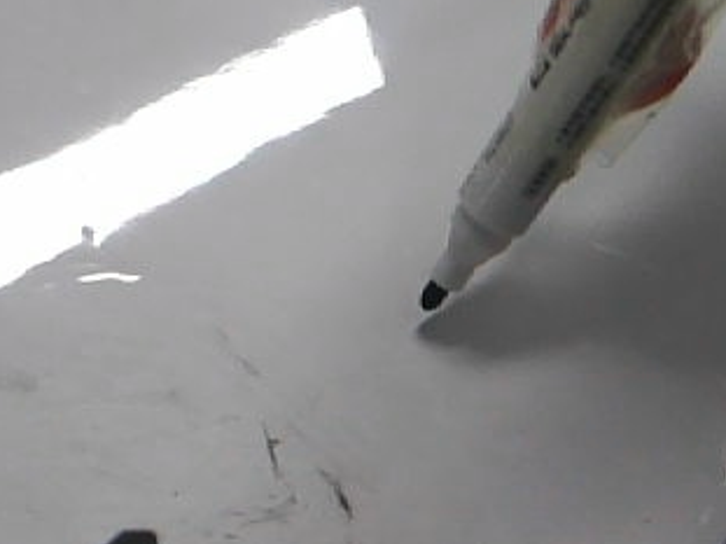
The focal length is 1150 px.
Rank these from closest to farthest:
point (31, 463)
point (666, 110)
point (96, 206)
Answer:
point (31, 463) < point (96, 206) < point (666, 110)

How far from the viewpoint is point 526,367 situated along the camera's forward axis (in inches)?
9.44

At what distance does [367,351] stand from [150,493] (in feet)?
0.167

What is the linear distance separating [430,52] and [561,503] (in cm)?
10.7

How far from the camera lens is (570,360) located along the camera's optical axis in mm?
243

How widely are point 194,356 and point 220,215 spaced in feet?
0.101

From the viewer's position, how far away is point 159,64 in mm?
250

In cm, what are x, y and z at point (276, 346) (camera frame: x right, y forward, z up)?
(-1.7, 23.0, -1.5)

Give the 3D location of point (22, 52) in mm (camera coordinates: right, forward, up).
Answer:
(-70, 244, 45)

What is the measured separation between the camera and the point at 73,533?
208 mm

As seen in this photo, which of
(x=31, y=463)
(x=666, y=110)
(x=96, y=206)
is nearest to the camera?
(x=31, y=463)

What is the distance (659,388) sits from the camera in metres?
0.245

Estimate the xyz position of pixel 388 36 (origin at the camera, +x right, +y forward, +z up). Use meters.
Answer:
(0.006, 0.266, 0.054)

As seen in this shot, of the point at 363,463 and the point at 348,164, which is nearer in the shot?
the point at 363,463

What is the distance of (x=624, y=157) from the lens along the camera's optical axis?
267 mm

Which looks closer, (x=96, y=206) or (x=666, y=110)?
(x=96, y=206)

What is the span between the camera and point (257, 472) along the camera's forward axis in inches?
8.62

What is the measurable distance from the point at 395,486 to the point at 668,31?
3.90 inches

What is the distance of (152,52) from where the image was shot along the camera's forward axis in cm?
25.1

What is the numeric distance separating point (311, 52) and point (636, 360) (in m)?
0.099

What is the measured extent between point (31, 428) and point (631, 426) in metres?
0.120

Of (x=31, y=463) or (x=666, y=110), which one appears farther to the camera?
(x=666, y=110)

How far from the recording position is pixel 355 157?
0.251 metres
